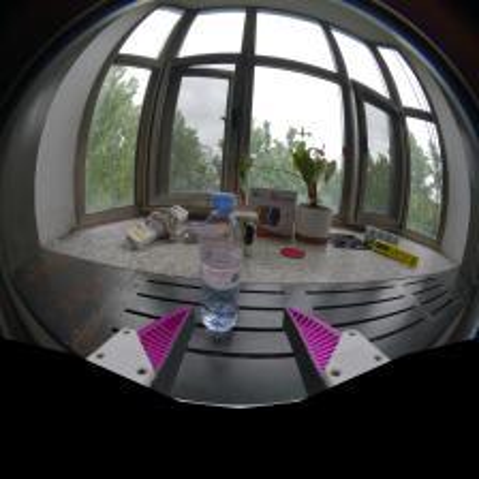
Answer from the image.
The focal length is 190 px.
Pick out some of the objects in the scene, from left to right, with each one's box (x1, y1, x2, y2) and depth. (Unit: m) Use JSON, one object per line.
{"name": "white power strip", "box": [88, 327, 154, 387], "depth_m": 0.069}
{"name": "white power strip", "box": [126, 205, 188, 248], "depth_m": 0.672}
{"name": "clear plastic water bottle", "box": [199, 192, 242, 331], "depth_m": 0.234}
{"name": "potted plant", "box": [235, 141, 336, 244], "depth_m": 0.668}
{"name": "white cardboard box", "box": [248, 186, 297, 237], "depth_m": 0.785}
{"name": "red round disc", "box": [280, 248, 306, 259], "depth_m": 0.636}
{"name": "white power strip", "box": [323, 329, 389, 387], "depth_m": 0.068}

